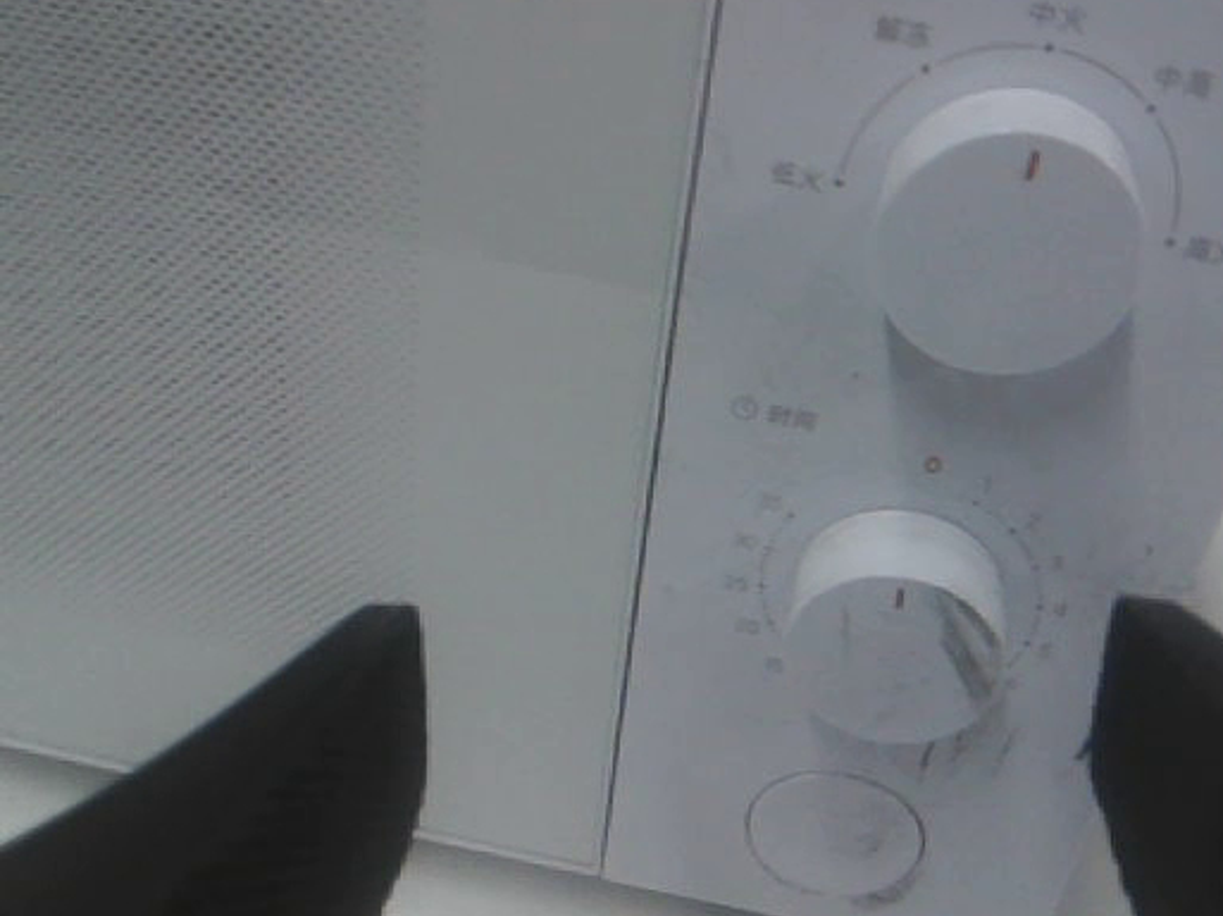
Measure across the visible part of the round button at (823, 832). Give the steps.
Actual size ≈ 3.5 cm
Endpoints: (750, 820), (921, 849)
Size in pixels = √((921 − 750)² + (849 − 820)²) = 173 px
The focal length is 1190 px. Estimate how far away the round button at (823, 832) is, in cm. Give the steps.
Depth = focal length × actual size / size in pixels = 1190 × 3.5 / 173 = 24.1 cm
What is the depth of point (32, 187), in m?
0.201
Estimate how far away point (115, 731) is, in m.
0.260
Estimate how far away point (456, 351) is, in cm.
20.2
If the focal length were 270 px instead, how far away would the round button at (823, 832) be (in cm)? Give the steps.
Depth = focal length × actual size / size in pixels = 270 × 3.5 / 173 = 5.5 cm
